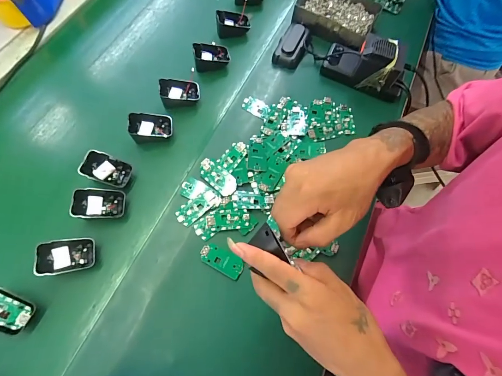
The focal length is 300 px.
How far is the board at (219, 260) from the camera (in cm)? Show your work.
Edges: (202, 247), (242, 272)
Physical size ≈ 6.7 cm
Size in pixels = √((242 - 202)² + (272 - 247)²) = 47 px
Distance = focal length × physical size / size in pixels = 300 × 6.7 / 47 = 42.8 cm
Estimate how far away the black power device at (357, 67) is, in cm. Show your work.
Edges: (322, 61), (401, 91)
Physical size ≈ 15.6 cm
Size in pixels = √((401 - 322)² + (91 - 61)²) = 85 px
Distance = focal length × physical size / size in pixels = 300 × 15.6 / 85 = 55.1 cm
